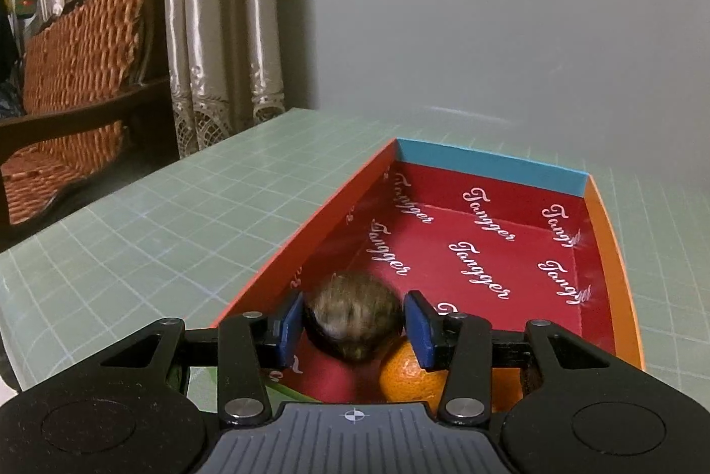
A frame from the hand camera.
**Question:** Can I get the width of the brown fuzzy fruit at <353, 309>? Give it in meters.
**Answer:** The brown fuzzy fruit at <353, 309>: about 0.036 m.

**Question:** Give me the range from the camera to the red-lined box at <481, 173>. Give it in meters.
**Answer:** Approximately 0.293 m.

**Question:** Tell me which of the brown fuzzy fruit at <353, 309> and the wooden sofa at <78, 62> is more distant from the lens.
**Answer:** The wooden sofa.

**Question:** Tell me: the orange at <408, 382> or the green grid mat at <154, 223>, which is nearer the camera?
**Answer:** The closer one is the orange.

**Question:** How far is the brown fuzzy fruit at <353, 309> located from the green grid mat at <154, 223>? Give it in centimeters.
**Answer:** Straight line: 25.0 cm.

